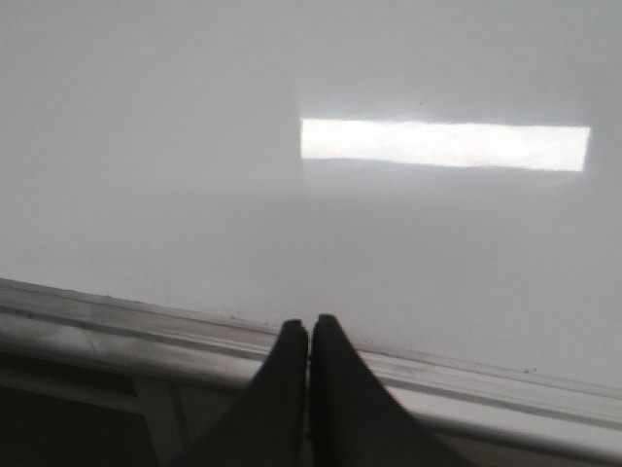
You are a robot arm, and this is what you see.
From the camera's point of view, is the spot at pixel (460, 325) more than 9cm away?
[A] No
[B] Yes
=> [B]
From the camera's point of view, is the spot at pixel (342, 417) more than 5.1cm away?
[A] Yes
[B] No
=> [A]
From the camera's point of view, is the spot at pixel (346, 54) more than 40cm away?
[A] Yes
[B] No
=> [B]
From the camera's point of view, is the spot at pixel (241, 443) more than 16cm away?
[A] Yes
[B] No
=> [B]
From the camera's point of view, is the spot at pixel (519, 320) more than 10cm away?
[A] No
[B] Yes
=> [B]
From the camera's point of view, is the spot at pixel (252, 426) more than 10cm away?
[A] No
[B] Yes
=> [A]
Estimate depth: the spot at pixel (362, 444).
[A] 11cm
[B] 7cm
=> [B]
